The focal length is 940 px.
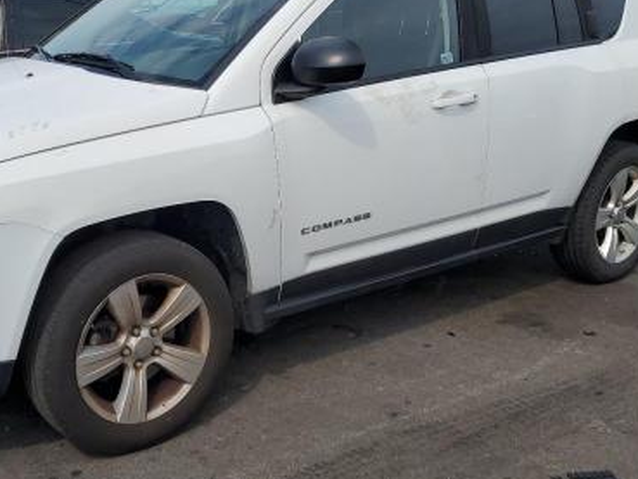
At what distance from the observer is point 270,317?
3633mm

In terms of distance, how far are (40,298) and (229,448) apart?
35.3 inches

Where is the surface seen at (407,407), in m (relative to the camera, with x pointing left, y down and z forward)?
(-0.34, 0.66, 3.77)

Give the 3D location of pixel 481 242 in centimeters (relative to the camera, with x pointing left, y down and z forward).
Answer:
(-75, 1, 442)

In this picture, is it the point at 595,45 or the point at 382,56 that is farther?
the point at 595,45

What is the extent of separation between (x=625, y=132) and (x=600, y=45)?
0.63 meters

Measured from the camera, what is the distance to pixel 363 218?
381 cm

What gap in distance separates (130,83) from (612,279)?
3072mm

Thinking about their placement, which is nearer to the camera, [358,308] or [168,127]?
[168,127]

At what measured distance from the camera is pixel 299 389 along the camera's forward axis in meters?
3.90

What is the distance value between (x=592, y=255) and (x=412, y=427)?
1945 mm

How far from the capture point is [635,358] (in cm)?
434

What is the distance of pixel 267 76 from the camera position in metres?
3.45

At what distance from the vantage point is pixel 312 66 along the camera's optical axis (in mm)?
3316

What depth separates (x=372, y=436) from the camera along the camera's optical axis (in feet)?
11.6

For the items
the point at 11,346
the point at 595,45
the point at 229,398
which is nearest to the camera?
the point at 11,346

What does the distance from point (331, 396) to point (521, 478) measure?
86 cm

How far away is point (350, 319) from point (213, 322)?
1388 millimetres

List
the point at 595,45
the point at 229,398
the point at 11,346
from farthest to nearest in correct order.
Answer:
1. the point at 595,45
2. the point at 229,398
3. the point at 11,346

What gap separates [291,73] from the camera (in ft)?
11.5

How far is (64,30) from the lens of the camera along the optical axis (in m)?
4.32

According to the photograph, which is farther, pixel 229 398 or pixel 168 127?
pixel 229 398

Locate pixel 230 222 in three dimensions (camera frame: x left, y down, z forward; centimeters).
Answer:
(32, -6, 342)
